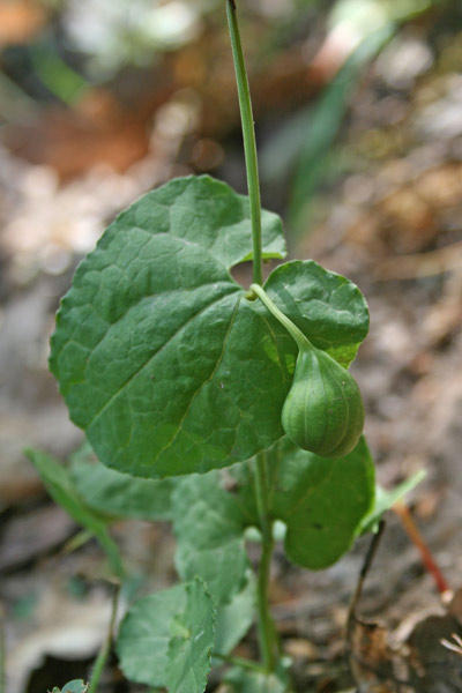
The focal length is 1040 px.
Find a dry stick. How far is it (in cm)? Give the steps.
Pixel: (363, 579)
Endpoints: (348, 643), (381, 520)
Apparent size = √((381 − 348)² + (643 − 520)²) = 127 px
True size ≈ 2.2 cm
Depth = focal length × true size / apparent size = 1040 × 2.2 / 127 = 18.0 cm
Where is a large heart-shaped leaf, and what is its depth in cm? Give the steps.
Pixel: (186, 335)
Endpoints: (105, 462), (267, 215)
Apparent size = √((267 − 105)² + (462 − 215)²) = 295 px
True size ≈ 4.7 cm
Depth = focal length × true size / apparent size = 1040 × 4.7 / 295 = 16.6 cm
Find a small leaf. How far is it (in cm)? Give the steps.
Pixel: (322, 503)
Endpoints: (304, 566), (362, 438)
Apparent size = √((362 − 304)² + (566 − 438)²) = 141 px
True size ≈ 2.5 cm
Depth = focal length × true size / apparent size = 1040 × 2.5 / 141 = 18.4 cm
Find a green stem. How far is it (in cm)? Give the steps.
Pixel: (265, 566)
Endpoints: (260, 453), (267, 670)
Apparent size = √((267 − 260)² + (670 − 453)²) = 217 px
True size ≈ 3.8 cm
Depth = focal length × true size / apparent size = 1040 × 3.8 / 217 = 18.2 cm
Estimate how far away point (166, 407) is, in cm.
16.5
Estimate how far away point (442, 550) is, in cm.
21.4
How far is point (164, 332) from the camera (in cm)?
16.4
